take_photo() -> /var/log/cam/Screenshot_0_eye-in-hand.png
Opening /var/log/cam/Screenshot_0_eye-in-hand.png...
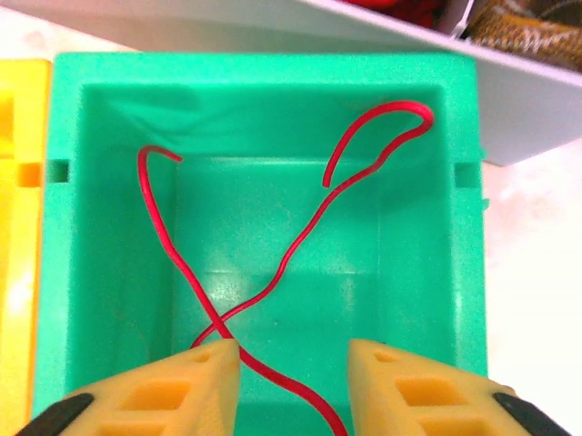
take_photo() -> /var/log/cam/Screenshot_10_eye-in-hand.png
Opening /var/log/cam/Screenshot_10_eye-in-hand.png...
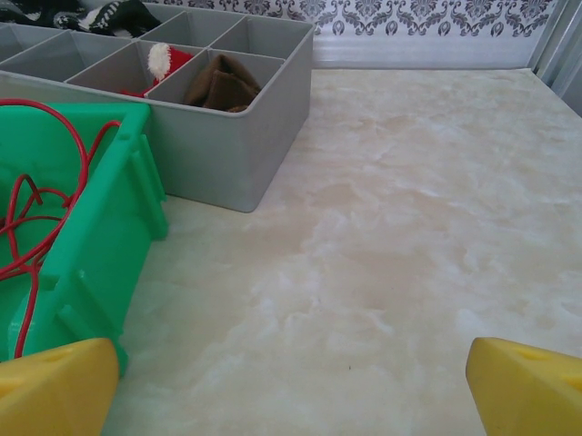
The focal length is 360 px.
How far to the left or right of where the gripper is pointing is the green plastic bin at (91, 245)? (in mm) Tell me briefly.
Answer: 83 mm left or so.
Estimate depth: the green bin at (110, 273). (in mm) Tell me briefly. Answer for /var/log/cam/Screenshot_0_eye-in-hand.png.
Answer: Close to 114 mm.
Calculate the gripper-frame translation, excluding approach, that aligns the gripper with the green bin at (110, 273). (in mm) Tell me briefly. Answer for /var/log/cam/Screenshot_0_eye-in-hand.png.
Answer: 59 mm left and 8 mm up, roughly.
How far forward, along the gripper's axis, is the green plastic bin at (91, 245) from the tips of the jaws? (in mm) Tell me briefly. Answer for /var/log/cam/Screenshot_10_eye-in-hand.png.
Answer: 60 mm along the approach axis.
